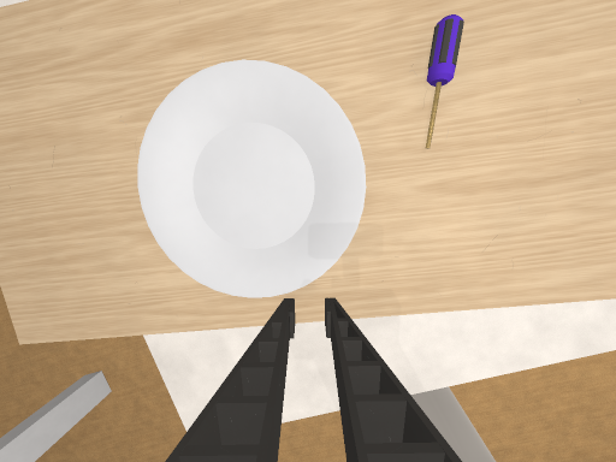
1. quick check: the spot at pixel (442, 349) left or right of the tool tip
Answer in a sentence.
The side of the gripper that the spot at pixel (442, 349) is on is the right.
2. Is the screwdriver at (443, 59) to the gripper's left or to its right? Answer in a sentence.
To bring the tool in line with the screwdriver at (443, 59), nudge it right.
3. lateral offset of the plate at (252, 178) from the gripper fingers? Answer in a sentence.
Taken left-right from the claw, the plate at (252, 178) is located 52 mm to the left.
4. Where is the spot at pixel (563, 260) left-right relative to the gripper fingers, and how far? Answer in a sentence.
The arm's lateral step to align the jaws with the spot at pixel (563, 260) is 226 mm to the right.
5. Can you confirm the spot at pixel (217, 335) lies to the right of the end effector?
No.
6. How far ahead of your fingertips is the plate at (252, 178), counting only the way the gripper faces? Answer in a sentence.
The gripper's remaining advance to be level with the plate at (252, 178) is 98 mm.
